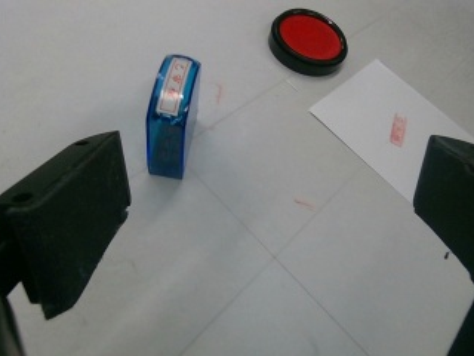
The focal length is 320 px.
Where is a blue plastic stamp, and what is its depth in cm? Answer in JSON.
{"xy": [172, 107], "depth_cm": 15.9}
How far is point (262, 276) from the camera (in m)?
0.180
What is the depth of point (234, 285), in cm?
17.4
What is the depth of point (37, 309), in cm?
14.9
